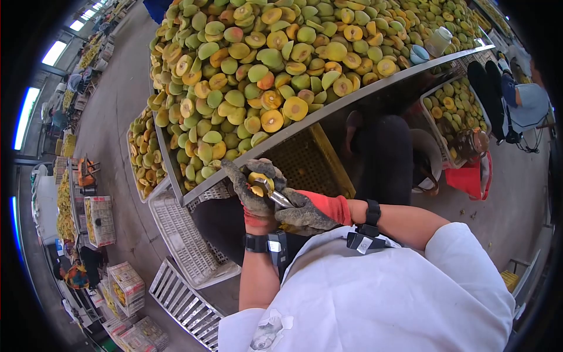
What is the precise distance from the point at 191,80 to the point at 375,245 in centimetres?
60.3

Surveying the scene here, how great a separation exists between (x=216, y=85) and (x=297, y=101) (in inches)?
9.59

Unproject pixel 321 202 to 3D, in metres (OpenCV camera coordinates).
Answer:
(0.059, 0.032, 0.308)

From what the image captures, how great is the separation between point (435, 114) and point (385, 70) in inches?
14.80

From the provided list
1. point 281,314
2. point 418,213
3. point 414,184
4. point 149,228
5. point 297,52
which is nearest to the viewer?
point 281,314

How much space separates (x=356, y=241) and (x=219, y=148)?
42.9 cm

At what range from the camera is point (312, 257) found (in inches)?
13.78

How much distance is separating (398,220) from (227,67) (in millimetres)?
556

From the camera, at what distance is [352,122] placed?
2.760 ft

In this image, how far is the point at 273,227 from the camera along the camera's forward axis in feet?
1.170

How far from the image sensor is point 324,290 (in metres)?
0.223

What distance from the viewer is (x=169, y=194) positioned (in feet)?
2.783

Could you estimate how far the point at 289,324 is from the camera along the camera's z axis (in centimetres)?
18.6

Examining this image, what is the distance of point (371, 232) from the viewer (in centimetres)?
28.3

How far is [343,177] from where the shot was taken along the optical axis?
24.37 inches

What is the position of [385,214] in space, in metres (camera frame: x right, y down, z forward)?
(0.171, 0.055, 0.278)

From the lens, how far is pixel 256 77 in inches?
16.16

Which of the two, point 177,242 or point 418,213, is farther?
point 177,242

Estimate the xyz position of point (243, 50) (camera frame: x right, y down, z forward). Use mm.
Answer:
(-118, -357, 375)

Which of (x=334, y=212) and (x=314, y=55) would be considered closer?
(x=334, y=212)

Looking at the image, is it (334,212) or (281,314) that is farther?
(334,212)

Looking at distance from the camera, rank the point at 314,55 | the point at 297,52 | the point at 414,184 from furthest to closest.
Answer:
the point at 414,184 > the point at 314,55 > the point at 297,52

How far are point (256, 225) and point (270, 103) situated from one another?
316 mm
